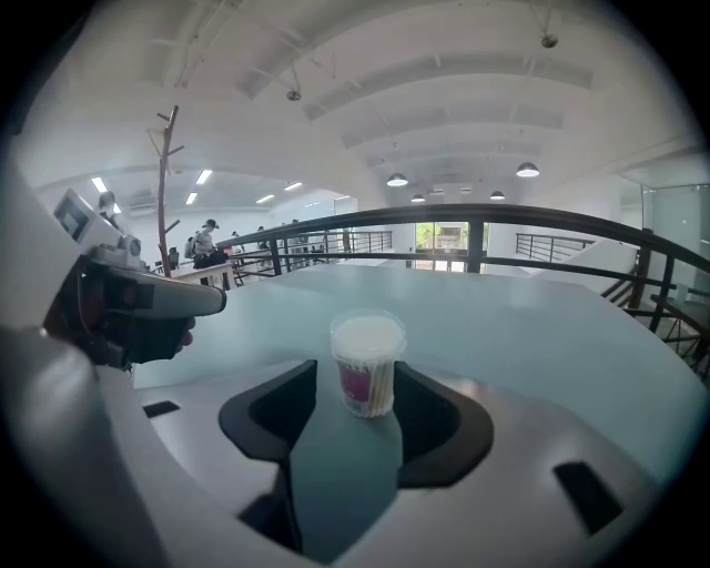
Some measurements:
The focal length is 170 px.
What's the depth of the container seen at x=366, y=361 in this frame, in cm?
The depth is 10.3 centimetres.
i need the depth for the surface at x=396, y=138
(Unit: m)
3.507 metres.
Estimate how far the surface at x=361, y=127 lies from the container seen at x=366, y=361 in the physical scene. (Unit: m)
About 4.988 metres.
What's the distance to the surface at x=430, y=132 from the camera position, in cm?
That's 308.4 centimetres.
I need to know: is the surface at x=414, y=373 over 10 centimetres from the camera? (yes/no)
no
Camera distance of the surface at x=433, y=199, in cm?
Estimated at 542.3 centimetres.
